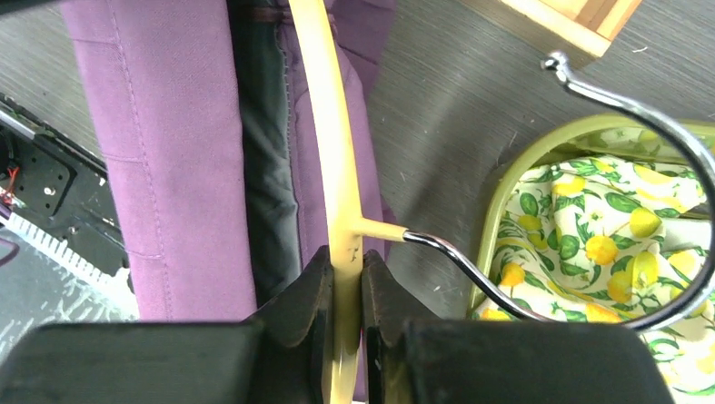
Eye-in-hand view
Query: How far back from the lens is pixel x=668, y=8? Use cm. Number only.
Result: 35.8
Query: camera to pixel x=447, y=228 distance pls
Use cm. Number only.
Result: 41.1
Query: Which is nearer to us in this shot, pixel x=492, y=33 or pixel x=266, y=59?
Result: pixel x=266, y=59
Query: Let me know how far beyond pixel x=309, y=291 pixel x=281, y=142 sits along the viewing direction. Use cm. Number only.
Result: 5.9
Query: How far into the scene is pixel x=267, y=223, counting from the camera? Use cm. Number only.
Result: 16.6
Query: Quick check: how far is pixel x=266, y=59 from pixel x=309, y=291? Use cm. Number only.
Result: 9.4
